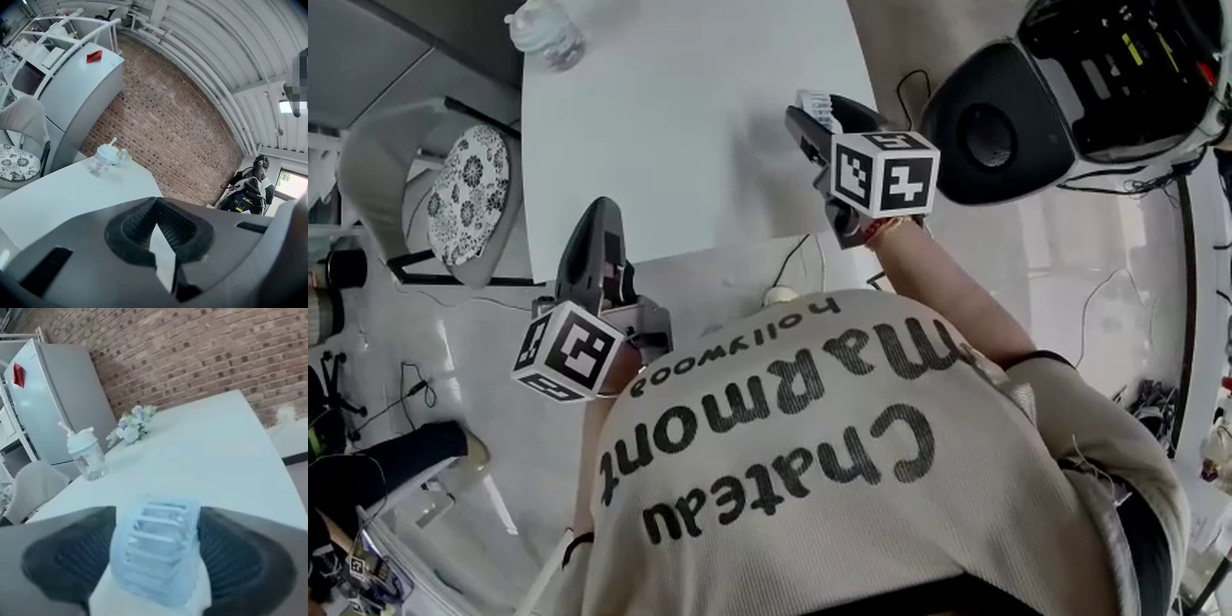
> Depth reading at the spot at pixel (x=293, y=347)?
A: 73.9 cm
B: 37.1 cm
A
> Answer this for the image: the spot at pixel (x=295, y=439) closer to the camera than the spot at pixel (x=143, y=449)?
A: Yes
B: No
B
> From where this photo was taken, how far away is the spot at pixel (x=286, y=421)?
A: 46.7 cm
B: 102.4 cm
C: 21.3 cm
B
